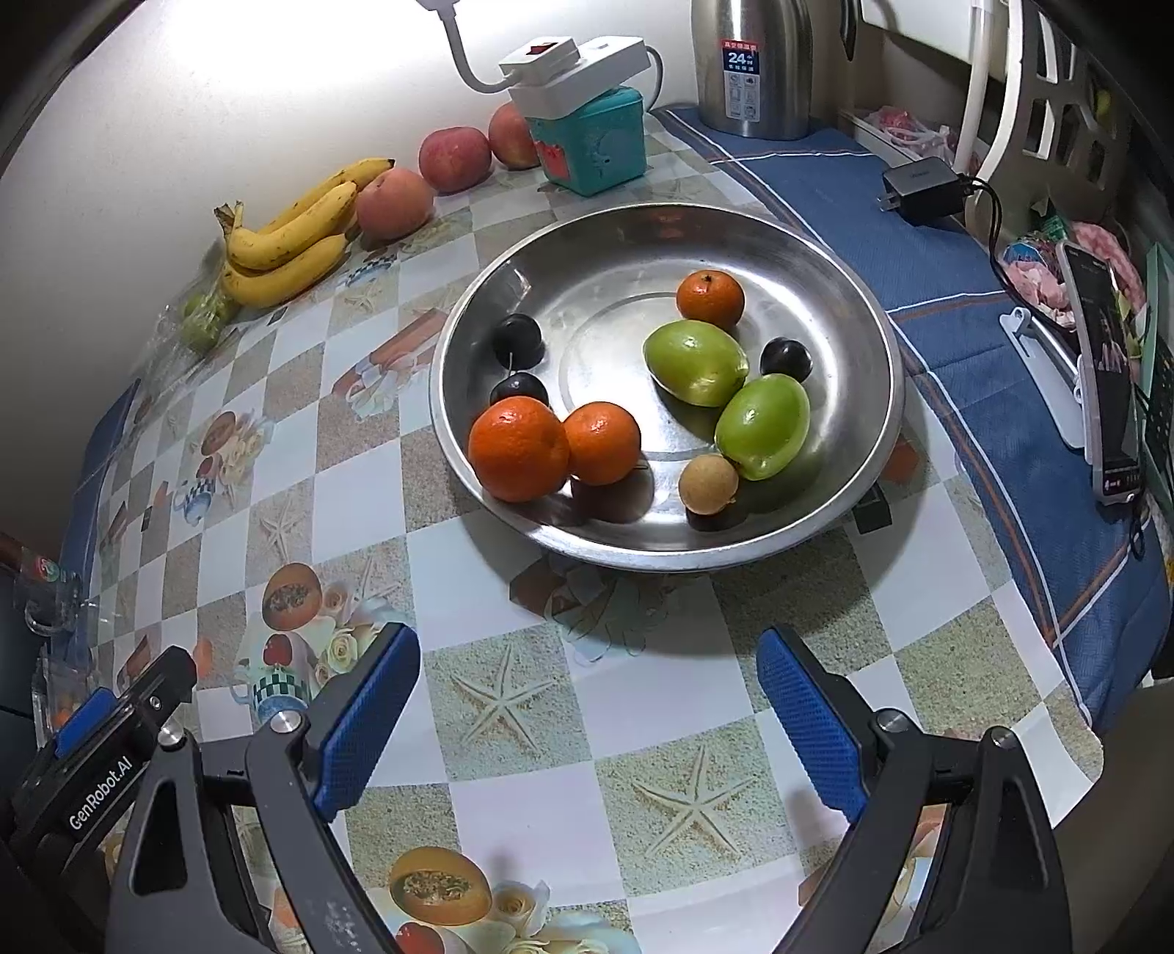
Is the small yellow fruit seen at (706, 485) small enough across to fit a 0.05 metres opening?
yes
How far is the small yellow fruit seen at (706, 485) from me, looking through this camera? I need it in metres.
About 0.175 metres.
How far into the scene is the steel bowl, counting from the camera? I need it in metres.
0.257 metres or so.
